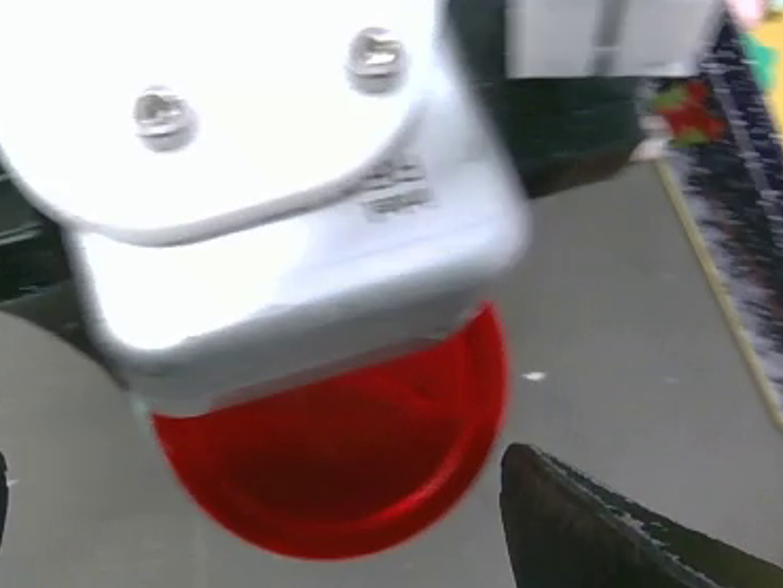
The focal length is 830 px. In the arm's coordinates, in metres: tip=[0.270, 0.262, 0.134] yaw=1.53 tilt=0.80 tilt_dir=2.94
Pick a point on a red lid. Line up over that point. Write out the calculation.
Red lid: at (331, 468)
Going straight down, the gripper lands at: (252, 470)
Error right in the picture ~ 0.013 m
Error up in the picture ~ 0.001 m
Picture right, in the arm's axes = (cos(yaw), sin(yaw)) = (cos(1.53), sin(1.53)) = (0.041, 0.999)
Picture up, in the arm's axes = (-sin(yaw), cos(yaw)) = (-0.999, 0.041)
Move = error right * picture right + error up * picture up = 0.013 * (0.041, 0.999) + 0.001 * (-0.999, 0.041) = (0.000, 0.013) m
Target = tip + move = (0.270, 0.262) + (0.000, 0.013) = (0.270, 0.275) m
Distance to move = sqrt(0.000**2 + 0.013**2) = 0.013 m
Already lined up (within 0.02 m)? 0.013 < 0.02, so yes
